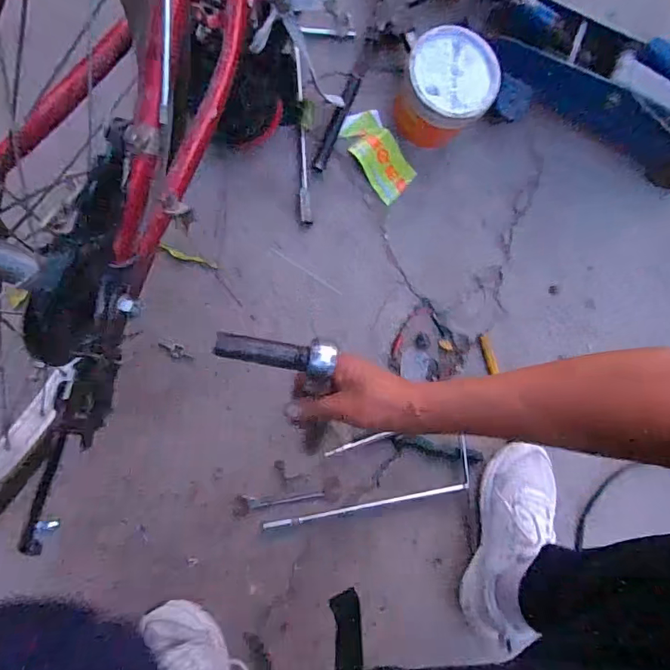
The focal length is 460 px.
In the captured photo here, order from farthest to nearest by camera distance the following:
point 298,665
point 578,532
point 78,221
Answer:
point 578,532 → point 298,665 → point 78,221

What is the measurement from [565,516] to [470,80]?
630 millimetres

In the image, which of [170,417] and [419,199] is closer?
[170,417]

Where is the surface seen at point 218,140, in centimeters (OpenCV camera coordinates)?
(-15.9, -26.8, 62.7)

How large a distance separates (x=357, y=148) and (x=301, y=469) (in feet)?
1.51

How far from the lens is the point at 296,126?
25.13 inches

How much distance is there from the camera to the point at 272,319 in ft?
2.11

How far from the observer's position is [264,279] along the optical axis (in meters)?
0.64

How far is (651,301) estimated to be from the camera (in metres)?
0.76

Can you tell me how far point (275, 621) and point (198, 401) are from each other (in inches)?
12.30

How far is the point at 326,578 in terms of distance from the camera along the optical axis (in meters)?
0.64

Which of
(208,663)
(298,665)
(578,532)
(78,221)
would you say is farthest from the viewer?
(578,532)

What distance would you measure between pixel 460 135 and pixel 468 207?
0.341 feet

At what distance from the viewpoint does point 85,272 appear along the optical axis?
0.896ft

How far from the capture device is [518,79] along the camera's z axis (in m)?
0.63

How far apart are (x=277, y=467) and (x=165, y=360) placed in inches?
8.20

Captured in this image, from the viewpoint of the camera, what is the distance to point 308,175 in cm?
65.0

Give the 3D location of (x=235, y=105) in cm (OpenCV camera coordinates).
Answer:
(-13.3, -30.8, 61.2)

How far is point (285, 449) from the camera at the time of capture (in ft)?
2.05

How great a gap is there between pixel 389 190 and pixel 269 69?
0.23 m

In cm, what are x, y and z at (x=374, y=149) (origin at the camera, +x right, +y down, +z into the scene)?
(5.7, -27.0, 66.5)

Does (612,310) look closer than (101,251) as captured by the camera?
No

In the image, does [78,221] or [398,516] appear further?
[398,516]
